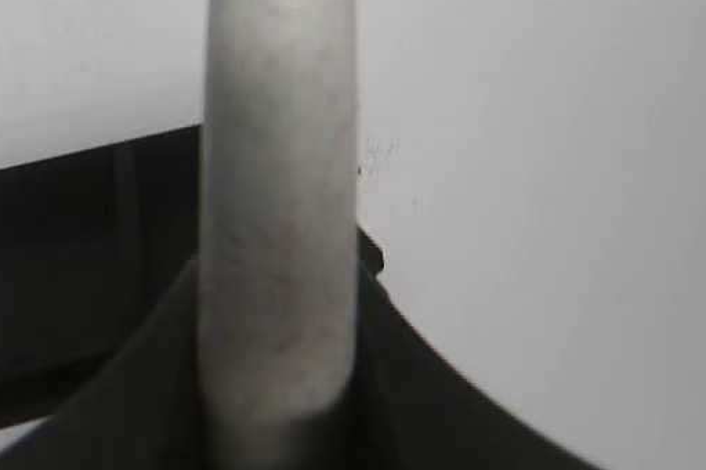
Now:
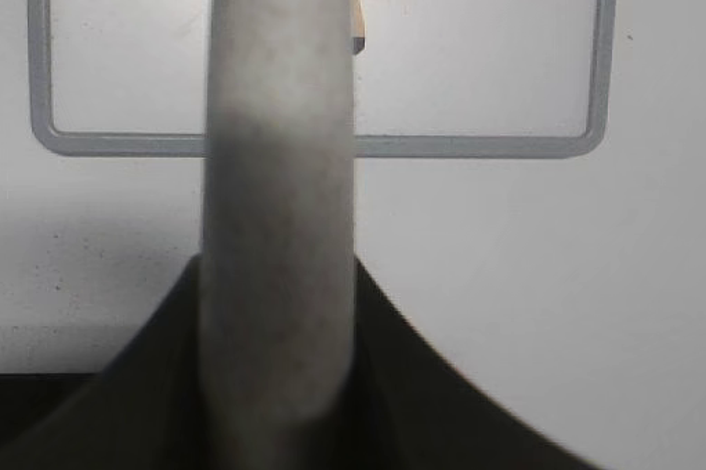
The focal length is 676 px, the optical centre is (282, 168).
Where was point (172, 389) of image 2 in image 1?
on the gripper
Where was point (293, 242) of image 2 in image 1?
moved
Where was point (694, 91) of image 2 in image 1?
out of view
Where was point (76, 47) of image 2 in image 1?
out of view
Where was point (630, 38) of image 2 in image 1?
out of view
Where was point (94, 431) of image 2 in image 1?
on the gripper
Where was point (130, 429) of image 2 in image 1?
on the gripper
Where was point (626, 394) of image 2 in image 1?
[593, 48]
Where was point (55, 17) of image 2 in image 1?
out of view
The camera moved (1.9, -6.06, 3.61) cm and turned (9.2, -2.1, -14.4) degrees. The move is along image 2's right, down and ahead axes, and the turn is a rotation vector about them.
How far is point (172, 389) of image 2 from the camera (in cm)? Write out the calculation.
Same point in image 1: it moves with the camera, so can't triangulate
Estimated depth ~ 7.9 cm
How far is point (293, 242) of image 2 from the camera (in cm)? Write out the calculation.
Same point in image 1: it moved, so can't triangulate
Estimated depth ~ 8.4 cm
